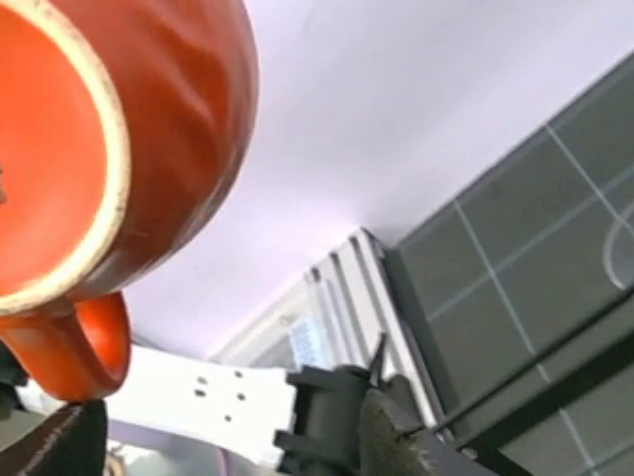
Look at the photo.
### So how far is the spot at pixel column 102, row 348 from the spot at pixel column 250, row 93? I need it in inches.
1.9 in

### So how far is the spot at pixel column 595, row 291 from the spot at pixel column 210, row 390? I need it in inches.
12.0 in

### So how far is the spot at pixel column 506, row 127 from the spot at pixel column 457, row 259? I need it in inches.
5.8 in

